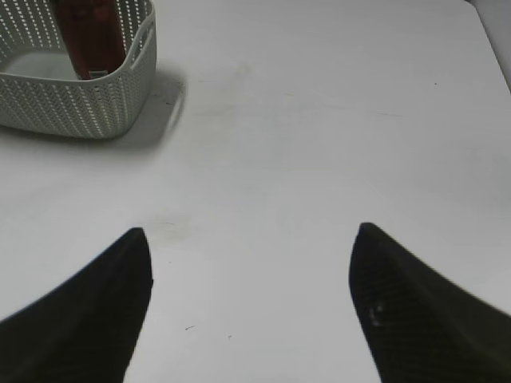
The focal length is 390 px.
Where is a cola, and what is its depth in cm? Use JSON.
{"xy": [93, 36], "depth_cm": 35.6}
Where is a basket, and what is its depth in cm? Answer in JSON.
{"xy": [88, 108], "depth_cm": 35.4}
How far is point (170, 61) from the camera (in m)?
0.488
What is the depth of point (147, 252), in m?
0.116
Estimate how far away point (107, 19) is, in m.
0.355
